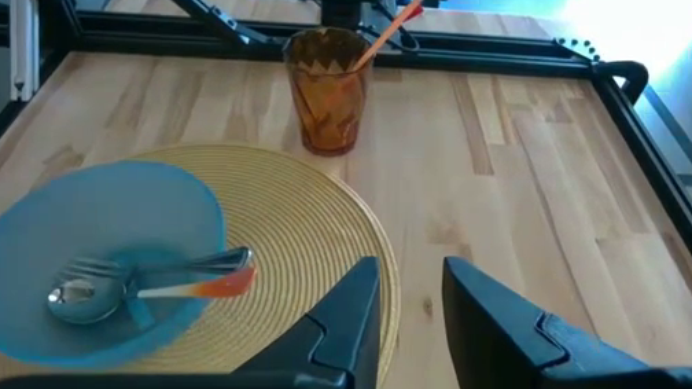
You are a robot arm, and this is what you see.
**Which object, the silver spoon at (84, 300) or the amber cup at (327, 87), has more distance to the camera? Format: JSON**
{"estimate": "amber cup"}

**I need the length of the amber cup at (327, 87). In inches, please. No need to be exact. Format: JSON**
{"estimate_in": 5}

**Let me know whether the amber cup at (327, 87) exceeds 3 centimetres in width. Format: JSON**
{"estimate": true}

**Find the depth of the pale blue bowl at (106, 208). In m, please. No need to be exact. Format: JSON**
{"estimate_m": 0.37}

